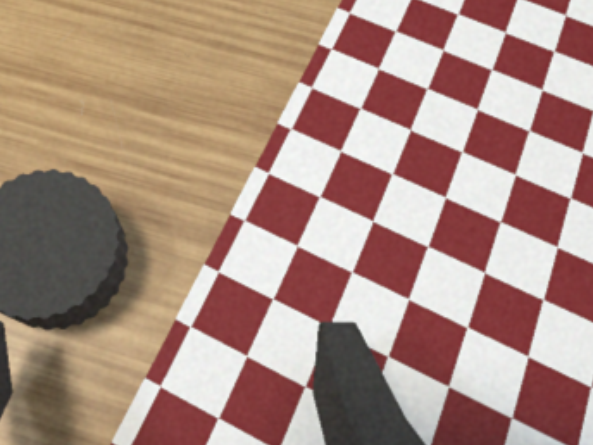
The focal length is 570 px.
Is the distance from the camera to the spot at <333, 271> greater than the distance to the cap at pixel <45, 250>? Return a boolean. True
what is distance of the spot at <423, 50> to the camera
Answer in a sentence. The camera is separated from the spot at <423, 50> by 19 centimeters.
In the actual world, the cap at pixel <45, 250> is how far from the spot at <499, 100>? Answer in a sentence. The vector from the cap at pixel <45, 250> to the spot at <499, 100> has a length of 15 centimeters.
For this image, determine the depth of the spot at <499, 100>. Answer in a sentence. From the viewpoint of this photo, the spot at <499, 100> is 19 centimeters away.
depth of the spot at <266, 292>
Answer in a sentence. The depth of the spot at <266, 292> is 16 centimeters.
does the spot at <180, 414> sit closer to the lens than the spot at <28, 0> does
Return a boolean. True
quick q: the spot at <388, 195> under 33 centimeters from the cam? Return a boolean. True
